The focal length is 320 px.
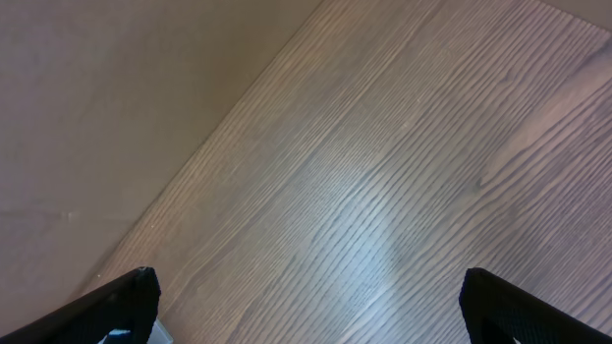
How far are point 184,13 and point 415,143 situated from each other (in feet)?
1.13

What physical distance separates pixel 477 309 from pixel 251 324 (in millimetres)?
450

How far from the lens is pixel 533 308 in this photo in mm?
67

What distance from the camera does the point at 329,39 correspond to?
1.735ft

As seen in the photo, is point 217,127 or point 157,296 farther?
point 217,127

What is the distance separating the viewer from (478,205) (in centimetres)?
41.5

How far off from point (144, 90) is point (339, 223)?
319 millimetres

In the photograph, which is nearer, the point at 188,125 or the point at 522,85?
the point at 522,85

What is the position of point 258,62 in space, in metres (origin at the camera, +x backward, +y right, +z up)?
(-0.531, -0.079, 0.183)

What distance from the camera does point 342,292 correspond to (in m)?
0.45

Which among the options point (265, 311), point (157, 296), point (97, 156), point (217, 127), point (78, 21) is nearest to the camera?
point (157, 296)

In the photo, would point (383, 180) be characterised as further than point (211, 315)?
No

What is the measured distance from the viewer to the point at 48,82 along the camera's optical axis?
32.1cm

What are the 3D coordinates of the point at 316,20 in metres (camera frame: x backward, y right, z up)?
(-0.543, 0.019, 0.260)

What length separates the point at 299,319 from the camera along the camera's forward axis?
0.45m

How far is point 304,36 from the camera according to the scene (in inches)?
21.42

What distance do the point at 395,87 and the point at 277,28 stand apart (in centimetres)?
21.2

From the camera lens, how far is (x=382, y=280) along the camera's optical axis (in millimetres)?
432

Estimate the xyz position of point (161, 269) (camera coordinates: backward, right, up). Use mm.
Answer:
(-538, -245, -166)

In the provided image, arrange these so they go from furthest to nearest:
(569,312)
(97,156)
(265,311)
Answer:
(265,311) → (97,156) → (569,312)

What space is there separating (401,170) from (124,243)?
1.629 feet

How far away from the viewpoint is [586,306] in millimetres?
363

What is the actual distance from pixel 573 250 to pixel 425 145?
0.21 m
